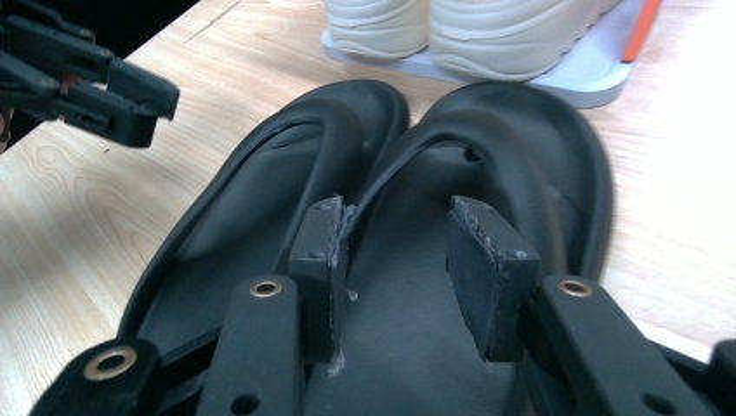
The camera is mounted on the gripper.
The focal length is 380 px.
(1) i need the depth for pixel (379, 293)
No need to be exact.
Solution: 18 cm
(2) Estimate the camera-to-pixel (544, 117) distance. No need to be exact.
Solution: 20 cm
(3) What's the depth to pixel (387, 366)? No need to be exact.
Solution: 16 cm
